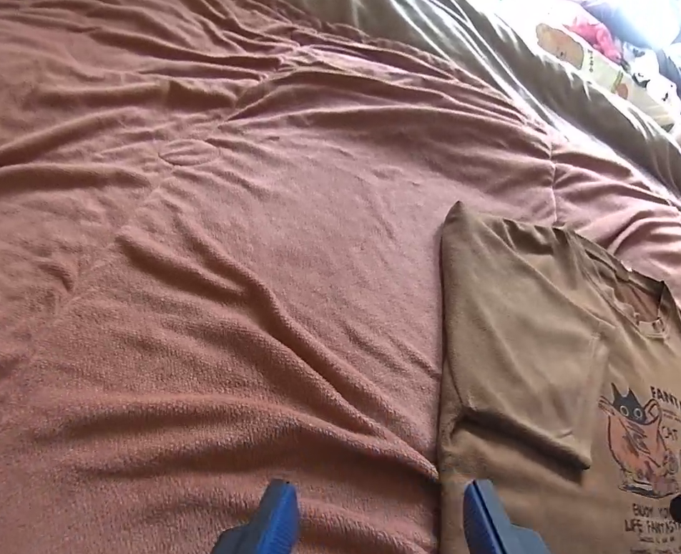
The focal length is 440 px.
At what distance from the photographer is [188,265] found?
26.5 cm

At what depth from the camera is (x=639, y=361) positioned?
1.172ft

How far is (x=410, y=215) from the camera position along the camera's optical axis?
395 millimetres

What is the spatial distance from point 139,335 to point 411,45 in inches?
25.71

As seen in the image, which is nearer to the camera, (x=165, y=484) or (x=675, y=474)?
(x=165, y=484)

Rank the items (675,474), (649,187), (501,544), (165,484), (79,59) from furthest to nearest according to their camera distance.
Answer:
(649,187), (79,59), (675,474), (165,484), (501,544)

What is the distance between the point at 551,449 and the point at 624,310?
0.822 feet

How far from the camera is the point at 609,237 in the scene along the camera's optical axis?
49.7cm

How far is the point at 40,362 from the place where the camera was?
0.192 m

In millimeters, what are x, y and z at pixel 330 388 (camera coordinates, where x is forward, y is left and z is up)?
(229, 5, -59)

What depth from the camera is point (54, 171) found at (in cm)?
29.2

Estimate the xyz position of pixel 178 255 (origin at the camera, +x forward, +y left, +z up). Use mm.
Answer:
(275, 105, 18)

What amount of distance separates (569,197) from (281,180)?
1.270ft

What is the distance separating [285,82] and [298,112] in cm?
4.9

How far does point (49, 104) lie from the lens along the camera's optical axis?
317mm

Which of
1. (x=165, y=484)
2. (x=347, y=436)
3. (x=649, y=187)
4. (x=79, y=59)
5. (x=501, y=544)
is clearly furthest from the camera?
(x=649, y=187)

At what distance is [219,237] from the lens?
0.976 ft

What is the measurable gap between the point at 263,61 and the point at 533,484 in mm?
527

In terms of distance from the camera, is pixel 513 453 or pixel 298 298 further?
pixel 298 298

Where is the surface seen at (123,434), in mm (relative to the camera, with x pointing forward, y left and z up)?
(181, 104, -68)

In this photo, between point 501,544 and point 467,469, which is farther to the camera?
point 467,469

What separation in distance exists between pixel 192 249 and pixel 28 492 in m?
0.179

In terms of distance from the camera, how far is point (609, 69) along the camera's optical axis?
1234 mm
